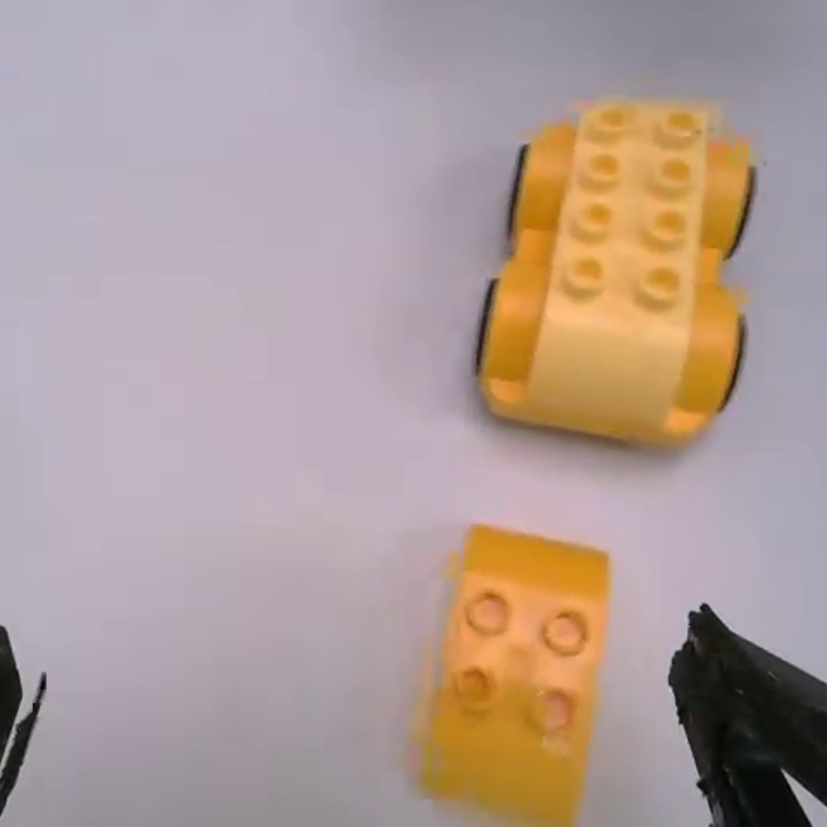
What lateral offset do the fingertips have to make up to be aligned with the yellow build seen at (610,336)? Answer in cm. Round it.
Maybe 6 cm right.
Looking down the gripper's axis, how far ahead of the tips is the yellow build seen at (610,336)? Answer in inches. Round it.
3 in from the fingertips.
